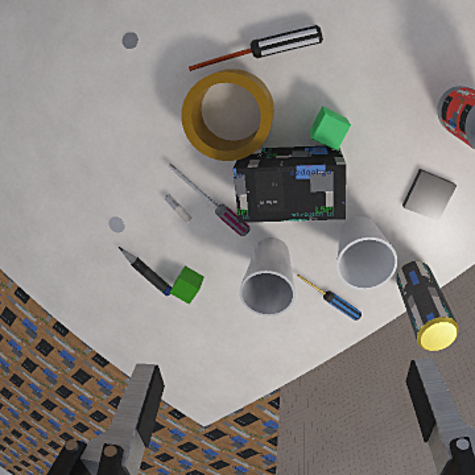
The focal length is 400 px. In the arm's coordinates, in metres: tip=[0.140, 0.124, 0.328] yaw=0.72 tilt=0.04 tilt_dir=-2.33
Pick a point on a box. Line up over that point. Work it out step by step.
Box: at (290, 185)
Spot straight below the gripper: (293, 143)
Gap right in the image ≈ -0.003 m
Gap up in the image ≈ -0.026 m
Image right, in the arm's axes = (cos(yaw), sin(yaw)) = (cos(0.72), sin(0.72)) = (0.752, 0.659)
Image up, in the arm's axes = (-sin(yaw), cos(yaw)) = (-0.659, 0.752)
Move = gap right · image right + gap up · image up = -0.003 · (0.752, 0.659) + (-0.026) · (-0.659, 0.752) = (0.015, -0.022) m
Target = tip + move = (0.140, 0.124) + (0.015, -0.022) = (0.155, 0.102) m
Length of the move = √(0.015² + (-0.022)²) = 0.027 m
Lined up already (within 0.02 m)? 0.027 ≥ 0.02, so no
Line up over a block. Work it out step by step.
Block: at (330, 128)
Spot straight below the gripper: (293, 143)
Gap right in the image ≈ 0.041 m
Gap up in the image ≈ 0.028 m
Image right, in the arm's axes = (cos(yaw), sin(yaw)) = (cos(0.72), sin(0.72)) = (0.752, 0.659)
Image up, in the arm's axes = (-sin(yaw), cos(yaw)) = (-0.659, 0.752)
Move = gap right · image right + gap up · image up = 0.041 · (0.752, 0.659) + 0.028 · (-0.659, 0.752) = (0.012, 0.048) m
Target = tip + move = (0.140, 0.124) + (0.012, 0.048) = (0.152, 0.172) m
Length of the move = √(0.012² + 0.048²) = 0.049 m
Lined up already (within 0.02 m)? 0.049 ≥ 0.02, so no
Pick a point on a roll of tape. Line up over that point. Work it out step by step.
Roll of tape: at (207, 136)
Spot straight below the gripper: (293, 143)
Gap right in the image ≈ -0.099 m
Gap up in the image ≈ 0.016 m
Image right, in the arm's axes = (cos(yaw), sin(yaw)) = (cos(0.72), sin(0.72)) = (0.752, 0.659)
Image up, in the arm's axes = (-sin(yaw), cos(yaw)) = (-0.659, 0.752)
Move = gap right · image right + gap up · image up = -0.099 · (0.752, 0.659) + 0.016 · (-0.659, 0.752) = (-0.085, -0.053) m
Target = tip + move = (0.140, 0.124) + (-0.085, -0.053) = (0.055, 0.071) m
Length of the move = √((-0.085)² + (-0.053)²) = 0.100 m
Lined up already (within 0.02 m)? 0.100 ≥ 0.02, so no
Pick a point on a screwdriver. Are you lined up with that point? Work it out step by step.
Screwdriver: at (275, 44)
Spot straight below the gripper: (293, 143)
Gap right in the image ≈ -0.018 m
Gap up in the image ≈ 0.120 m
Image right, in the arm's axes = (cos(yaw), sin(yaw)) = (cos(0.72), sin(0.72)) = (0.752, 0.659)
Image up, in the arm's axes = (-sin(yaw), cos(yaw)) = (-0.659, 0.752)
Move = gap right · image right + gap up · image up = -0.018 · (0.752, 0.659) + 0.120 · (-0.659, 0.752) = (-0.093, 0.078) m
Target = tip + move = (0.140, 0.124) + (-0.093, 0.078) = (0.047, 0.202) m
Length of the move = √((-0.093)² + 0.078²) = 0.121 m
Lined up (within 0.02 m)? 0.121 ≥ 0.02, so no
